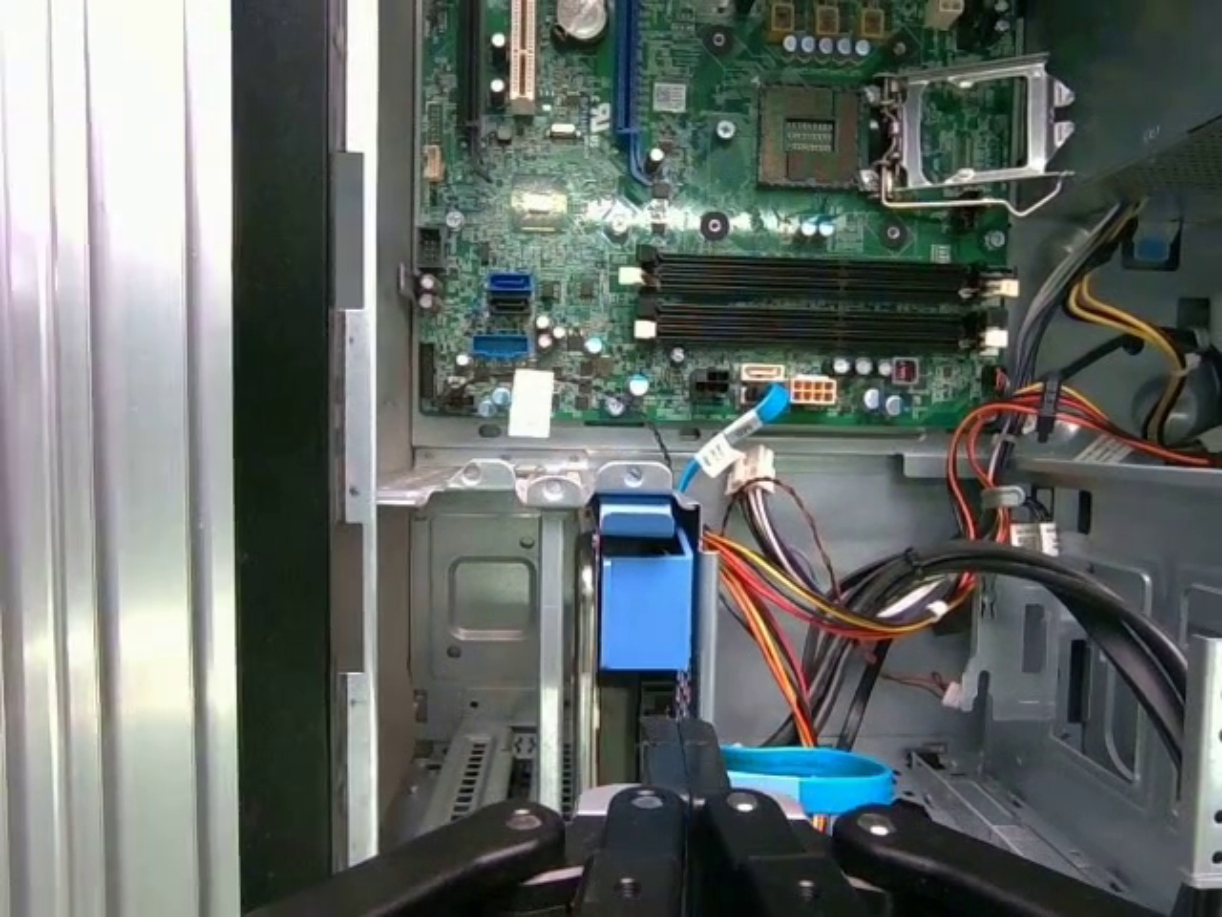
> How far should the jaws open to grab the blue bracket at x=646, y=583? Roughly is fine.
That'd be about 22mm.
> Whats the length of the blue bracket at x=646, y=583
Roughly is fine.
I'd guess 40mm.
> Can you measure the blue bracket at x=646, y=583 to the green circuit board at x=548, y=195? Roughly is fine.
Around 194mm.
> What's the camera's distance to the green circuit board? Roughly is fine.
Estimated at 306mm.
